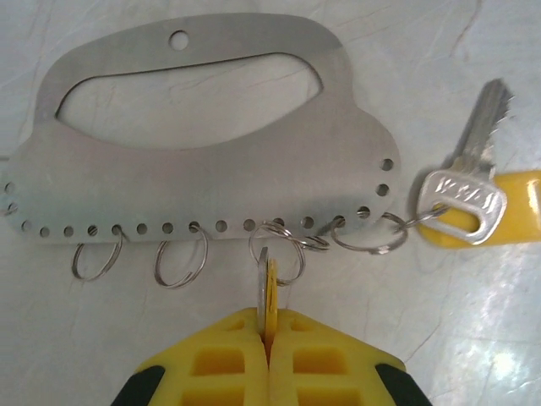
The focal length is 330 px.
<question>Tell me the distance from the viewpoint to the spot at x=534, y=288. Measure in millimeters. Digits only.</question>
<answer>105</answer>
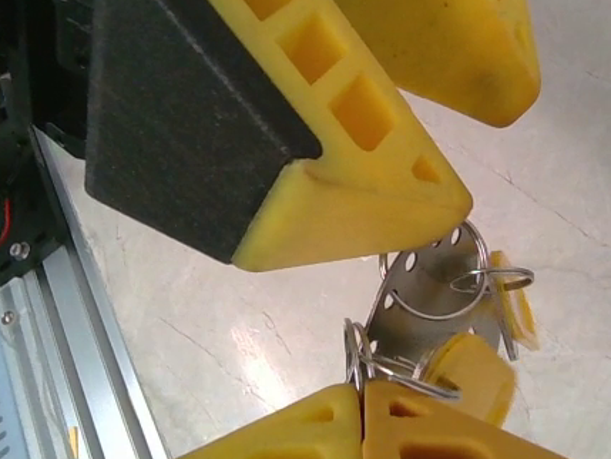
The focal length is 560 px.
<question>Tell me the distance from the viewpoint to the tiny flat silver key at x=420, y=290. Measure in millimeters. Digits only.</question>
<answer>116</answer>
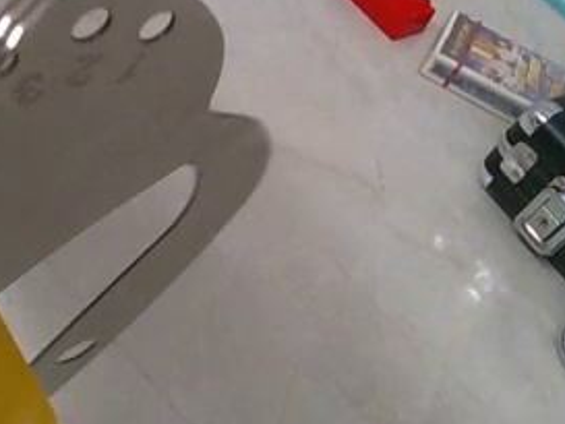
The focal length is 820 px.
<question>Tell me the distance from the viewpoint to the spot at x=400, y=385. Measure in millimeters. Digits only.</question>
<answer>388</answer>
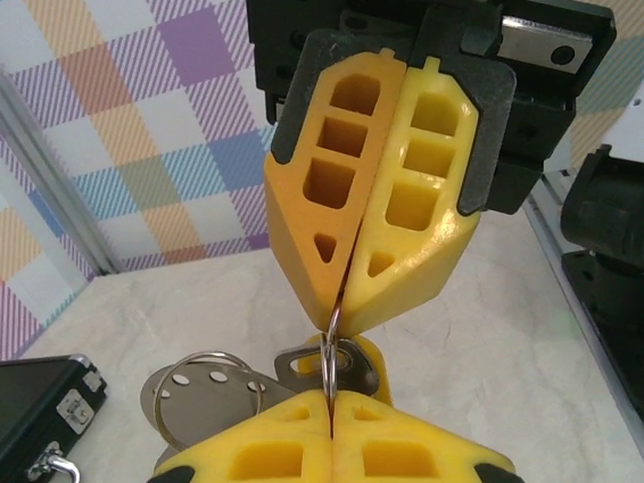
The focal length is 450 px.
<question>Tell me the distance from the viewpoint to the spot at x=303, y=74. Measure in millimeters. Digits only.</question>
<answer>107</answer>
